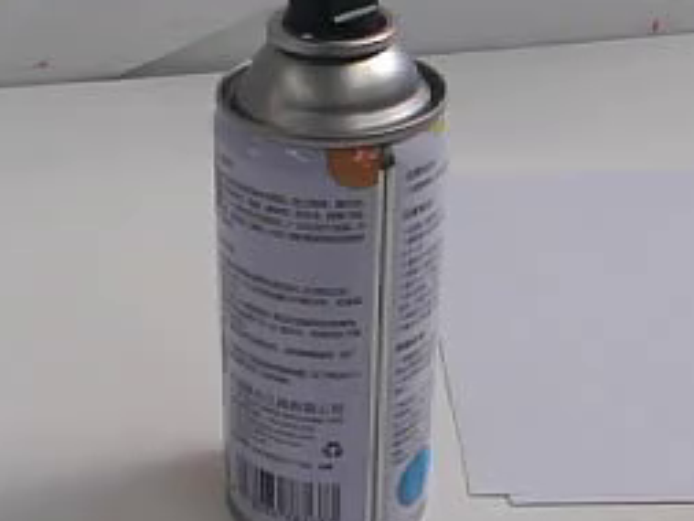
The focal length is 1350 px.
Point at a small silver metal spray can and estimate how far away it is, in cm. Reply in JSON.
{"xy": [327, 311], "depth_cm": 33.7}
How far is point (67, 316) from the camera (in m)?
0.50
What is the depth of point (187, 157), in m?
0.61
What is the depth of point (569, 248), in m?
0.53
